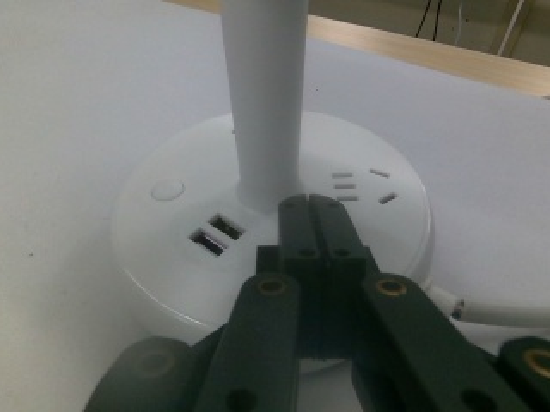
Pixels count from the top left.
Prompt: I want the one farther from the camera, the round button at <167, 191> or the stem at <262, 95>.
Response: the round button

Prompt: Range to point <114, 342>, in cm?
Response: Looks like 12.7cm.

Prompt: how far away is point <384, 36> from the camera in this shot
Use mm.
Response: Depth: 350mm.

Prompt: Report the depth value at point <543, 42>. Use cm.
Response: I'd estimate 109.8cm.

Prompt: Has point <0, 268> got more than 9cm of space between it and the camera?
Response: yes

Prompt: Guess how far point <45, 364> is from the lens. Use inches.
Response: Looks like 4.8in.

